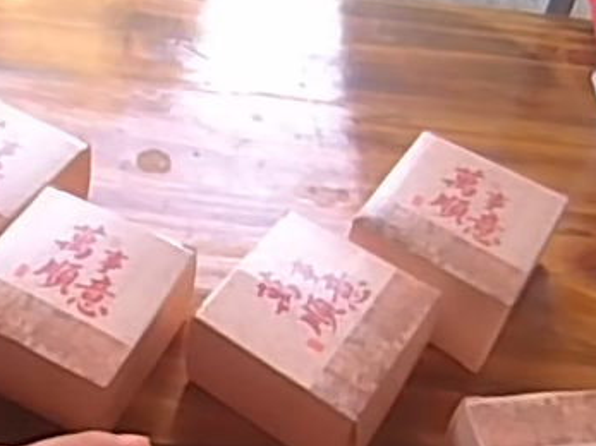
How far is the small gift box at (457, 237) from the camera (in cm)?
51.8
